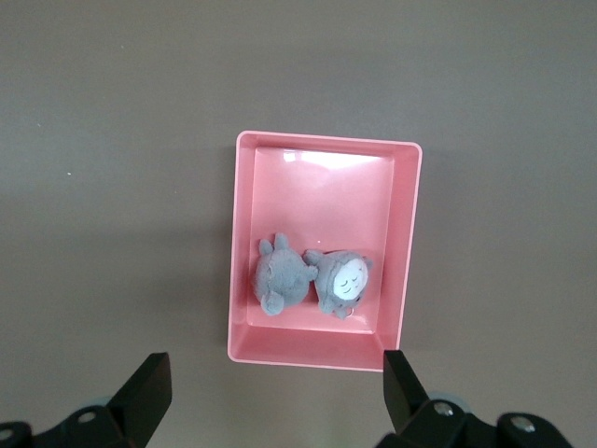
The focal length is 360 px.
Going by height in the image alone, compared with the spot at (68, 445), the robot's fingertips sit higher.
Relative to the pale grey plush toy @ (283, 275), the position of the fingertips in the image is lower.
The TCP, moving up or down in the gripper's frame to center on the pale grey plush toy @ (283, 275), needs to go 2.2 inches down.
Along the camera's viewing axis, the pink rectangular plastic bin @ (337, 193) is 22.6 inches out.
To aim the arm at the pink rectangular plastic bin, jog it 2.8 inches to the right and 2.4 inches up.
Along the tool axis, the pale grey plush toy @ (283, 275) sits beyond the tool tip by 14.1 inches.
